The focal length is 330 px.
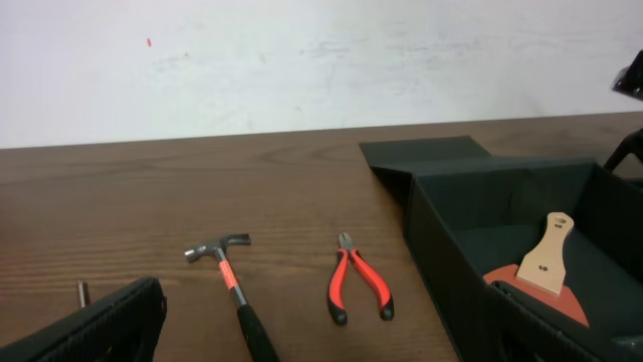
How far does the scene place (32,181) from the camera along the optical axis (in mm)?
483

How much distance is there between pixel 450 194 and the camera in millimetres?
333

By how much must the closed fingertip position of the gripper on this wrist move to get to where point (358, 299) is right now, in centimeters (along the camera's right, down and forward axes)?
(3.1, 7.1, 19.7)

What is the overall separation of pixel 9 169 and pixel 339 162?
1.723 feet

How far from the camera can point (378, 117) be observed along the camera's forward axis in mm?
610

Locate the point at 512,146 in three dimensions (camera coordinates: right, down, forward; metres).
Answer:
(0.312, -0.059, 0.538)

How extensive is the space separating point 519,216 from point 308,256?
23.6 centimetres

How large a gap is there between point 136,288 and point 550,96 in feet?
2.436

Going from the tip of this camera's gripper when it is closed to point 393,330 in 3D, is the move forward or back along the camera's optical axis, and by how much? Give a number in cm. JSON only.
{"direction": "forward", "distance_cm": 17.1}

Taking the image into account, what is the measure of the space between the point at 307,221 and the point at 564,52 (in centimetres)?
55.8

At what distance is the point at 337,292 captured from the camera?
285 millimetres

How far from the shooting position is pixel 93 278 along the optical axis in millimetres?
320

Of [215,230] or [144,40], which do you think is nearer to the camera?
[215,230]

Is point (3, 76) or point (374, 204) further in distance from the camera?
point (3, 76)

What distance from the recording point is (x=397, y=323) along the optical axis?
10.68 inches

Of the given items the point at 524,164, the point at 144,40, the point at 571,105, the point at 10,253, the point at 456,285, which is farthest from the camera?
the point at 571,105

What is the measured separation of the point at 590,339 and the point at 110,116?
0.676 m

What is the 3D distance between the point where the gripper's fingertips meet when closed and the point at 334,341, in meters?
0.188

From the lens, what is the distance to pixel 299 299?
0.295 m

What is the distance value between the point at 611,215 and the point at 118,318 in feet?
1.344

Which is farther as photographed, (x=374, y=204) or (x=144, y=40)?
(x=144, y=40)

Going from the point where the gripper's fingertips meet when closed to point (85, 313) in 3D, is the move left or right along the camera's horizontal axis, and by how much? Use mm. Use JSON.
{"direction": "left", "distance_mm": 51}

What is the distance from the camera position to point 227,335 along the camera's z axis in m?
0.265

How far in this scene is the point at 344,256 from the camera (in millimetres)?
322

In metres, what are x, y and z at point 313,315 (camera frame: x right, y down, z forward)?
(-0.009, 0.114, 0.280)

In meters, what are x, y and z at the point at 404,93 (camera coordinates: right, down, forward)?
(0.144, -0.161, 0.589)

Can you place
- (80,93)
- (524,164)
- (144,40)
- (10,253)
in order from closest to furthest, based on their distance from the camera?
(524,164), (10,253), (144,40), (80,93)
